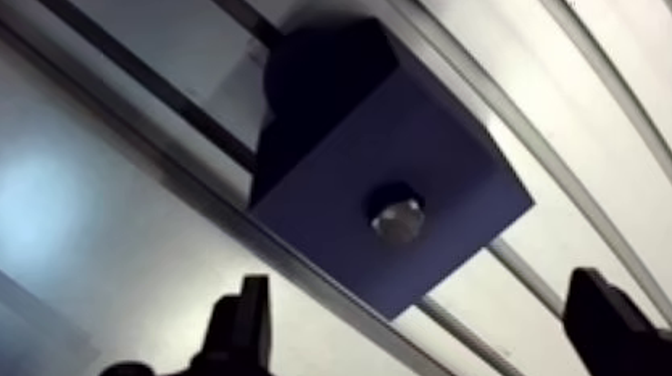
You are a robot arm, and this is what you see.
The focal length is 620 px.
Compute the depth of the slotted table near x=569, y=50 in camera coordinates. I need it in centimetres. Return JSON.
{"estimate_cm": 26.5}
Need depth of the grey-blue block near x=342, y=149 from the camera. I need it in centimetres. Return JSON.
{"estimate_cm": 20.6}
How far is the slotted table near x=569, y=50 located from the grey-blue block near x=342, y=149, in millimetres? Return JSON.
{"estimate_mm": 130}
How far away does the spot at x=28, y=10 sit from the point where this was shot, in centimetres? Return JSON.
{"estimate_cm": 24.2}
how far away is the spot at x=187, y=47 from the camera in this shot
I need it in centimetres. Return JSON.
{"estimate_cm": 25.6}
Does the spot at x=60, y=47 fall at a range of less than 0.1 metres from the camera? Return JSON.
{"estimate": false}
